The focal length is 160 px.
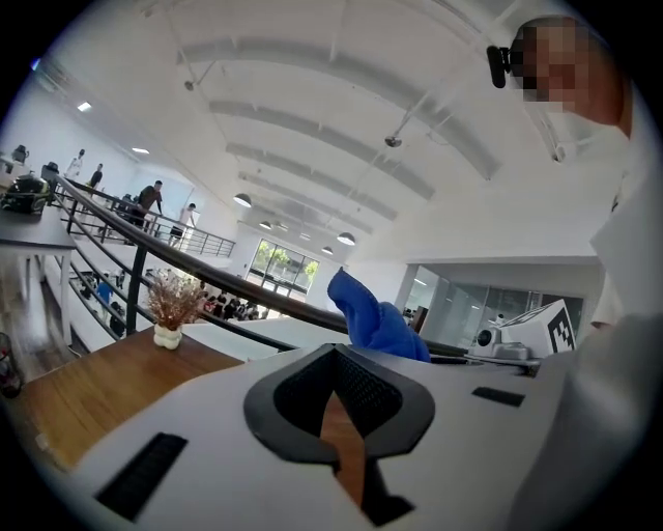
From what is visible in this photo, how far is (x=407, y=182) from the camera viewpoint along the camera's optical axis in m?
2.906

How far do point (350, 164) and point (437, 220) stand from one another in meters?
2.259

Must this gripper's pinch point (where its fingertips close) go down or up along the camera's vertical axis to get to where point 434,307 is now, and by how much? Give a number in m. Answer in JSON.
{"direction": "down", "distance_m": 1.017}

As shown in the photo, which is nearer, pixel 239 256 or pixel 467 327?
pixel 467 327

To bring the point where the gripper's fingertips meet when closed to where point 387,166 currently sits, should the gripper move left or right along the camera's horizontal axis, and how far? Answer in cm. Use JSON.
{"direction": "right", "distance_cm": 117.1}

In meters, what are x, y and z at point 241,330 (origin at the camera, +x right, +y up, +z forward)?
(-0.416, -0.289, 0.644)

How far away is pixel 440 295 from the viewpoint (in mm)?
3785

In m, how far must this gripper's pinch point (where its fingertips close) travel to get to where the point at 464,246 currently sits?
2.815

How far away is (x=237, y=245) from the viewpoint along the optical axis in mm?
6892

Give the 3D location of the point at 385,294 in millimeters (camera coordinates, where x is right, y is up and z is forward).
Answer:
(1421, -669, 3923)

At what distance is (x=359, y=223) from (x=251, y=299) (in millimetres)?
5482

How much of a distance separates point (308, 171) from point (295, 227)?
3.437 meters

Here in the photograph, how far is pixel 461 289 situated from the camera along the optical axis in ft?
11.886

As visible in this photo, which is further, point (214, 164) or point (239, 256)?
point (239, 256)

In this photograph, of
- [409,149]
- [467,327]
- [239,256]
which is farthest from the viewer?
[239,256]

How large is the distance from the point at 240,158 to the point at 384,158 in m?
4.308

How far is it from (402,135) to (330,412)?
332.8cm

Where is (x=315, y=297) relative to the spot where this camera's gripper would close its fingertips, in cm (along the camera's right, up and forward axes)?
(-78.7, -136.1, 746.3)

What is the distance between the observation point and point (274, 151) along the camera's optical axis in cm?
355.9

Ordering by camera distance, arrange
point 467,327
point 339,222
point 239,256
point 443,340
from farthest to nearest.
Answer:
point 239,256
point 339,222
point 443,340
point 467,327

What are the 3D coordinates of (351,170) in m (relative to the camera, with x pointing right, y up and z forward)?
(0.487, 2.341, 3.371)

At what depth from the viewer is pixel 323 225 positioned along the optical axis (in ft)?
22.163

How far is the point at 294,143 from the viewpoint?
10.083 ft

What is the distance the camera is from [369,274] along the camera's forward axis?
16.977 ft

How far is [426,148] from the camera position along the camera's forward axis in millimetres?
2001

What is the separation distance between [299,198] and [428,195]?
4060 millimetres

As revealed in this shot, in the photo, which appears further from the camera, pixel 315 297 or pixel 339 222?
pixel 315 297
